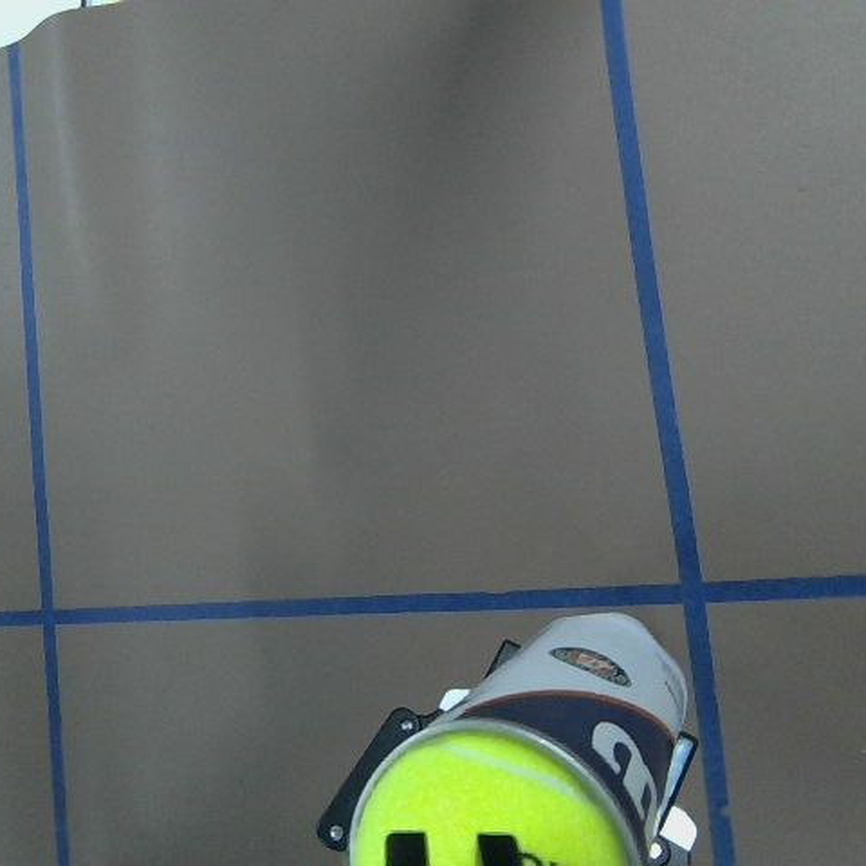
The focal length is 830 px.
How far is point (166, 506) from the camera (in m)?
0.519
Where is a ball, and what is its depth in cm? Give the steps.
Location: (464, 783)
Endpoints: (363, 796), (592, 796)
Span in pixels = 592 - 363 = 229 px
Physical span: about 5.3 cm
Distance = focal length * physical span / span in pixels = 830 * 5.3 / 229 = 19.2 cm
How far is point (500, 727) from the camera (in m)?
0.205
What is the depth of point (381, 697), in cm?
46.1
